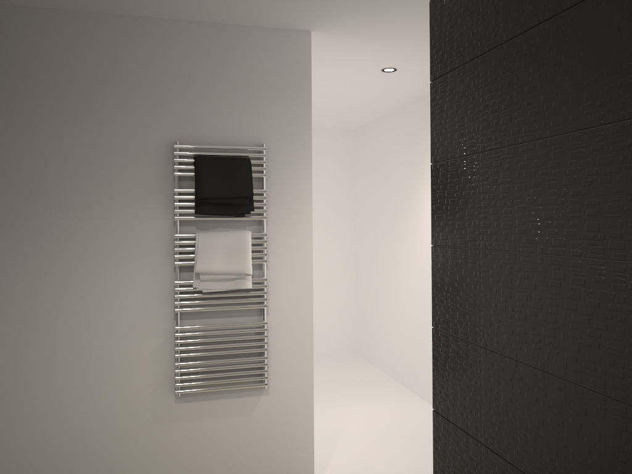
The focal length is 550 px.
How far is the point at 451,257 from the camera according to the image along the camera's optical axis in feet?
5.72

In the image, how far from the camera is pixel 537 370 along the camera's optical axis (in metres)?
1.34

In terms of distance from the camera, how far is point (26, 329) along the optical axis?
2599mm

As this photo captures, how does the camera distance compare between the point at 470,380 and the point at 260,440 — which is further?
the point at 260,440

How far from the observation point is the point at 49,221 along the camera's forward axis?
2628 mm

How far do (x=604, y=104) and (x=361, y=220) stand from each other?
488cm

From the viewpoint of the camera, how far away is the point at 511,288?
1439 mm

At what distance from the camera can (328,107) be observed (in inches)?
195

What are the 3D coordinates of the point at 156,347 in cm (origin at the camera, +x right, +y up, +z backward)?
(-80, -65, -275)

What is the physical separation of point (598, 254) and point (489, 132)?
1.68ft

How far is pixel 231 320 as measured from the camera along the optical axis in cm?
286

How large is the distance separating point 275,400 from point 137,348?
2.53 ft

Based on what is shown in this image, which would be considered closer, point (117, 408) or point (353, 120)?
point (117, 408)

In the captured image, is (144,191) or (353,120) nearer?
(144,191)

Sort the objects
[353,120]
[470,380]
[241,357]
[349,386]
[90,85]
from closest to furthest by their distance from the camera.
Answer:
[470,380]
[90,85]
[241,357]
[349,386]
[353,120]

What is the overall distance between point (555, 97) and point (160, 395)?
7.60 ft

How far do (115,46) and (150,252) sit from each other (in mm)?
1036

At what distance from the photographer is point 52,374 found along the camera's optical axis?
263 cm

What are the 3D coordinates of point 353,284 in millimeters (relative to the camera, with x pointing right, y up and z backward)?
(423, -739, -6200)

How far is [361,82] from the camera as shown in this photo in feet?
13.4

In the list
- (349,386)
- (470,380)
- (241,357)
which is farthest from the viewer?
(349,386)

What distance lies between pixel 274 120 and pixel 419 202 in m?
2.06

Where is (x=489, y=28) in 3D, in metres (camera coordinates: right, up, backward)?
(0.49, 0.54, -1.53)
